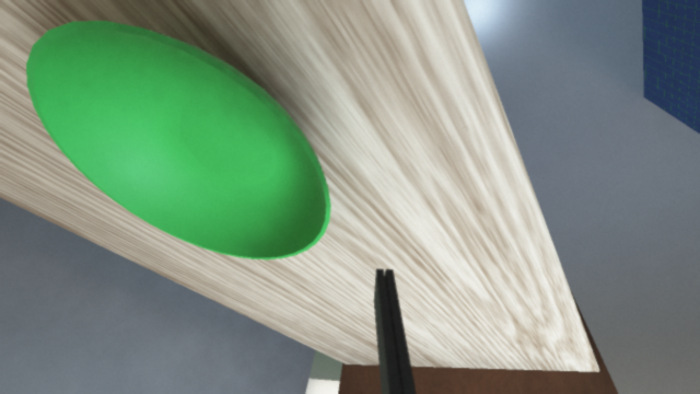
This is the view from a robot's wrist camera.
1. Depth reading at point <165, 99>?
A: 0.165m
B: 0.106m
A: 0.165m
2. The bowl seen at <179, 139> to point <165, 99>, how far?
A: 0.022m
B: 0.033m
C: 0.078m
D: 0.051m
B: 0.033m
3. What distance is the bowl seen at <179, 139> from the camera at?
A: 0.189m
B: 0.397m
A: 0.189m
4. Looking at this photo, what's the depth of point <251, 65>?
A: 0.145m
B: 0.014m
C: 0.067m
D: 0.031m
A: 0.145m
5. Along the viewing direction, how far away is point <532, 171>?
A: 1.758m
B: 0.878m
B: 0.878m
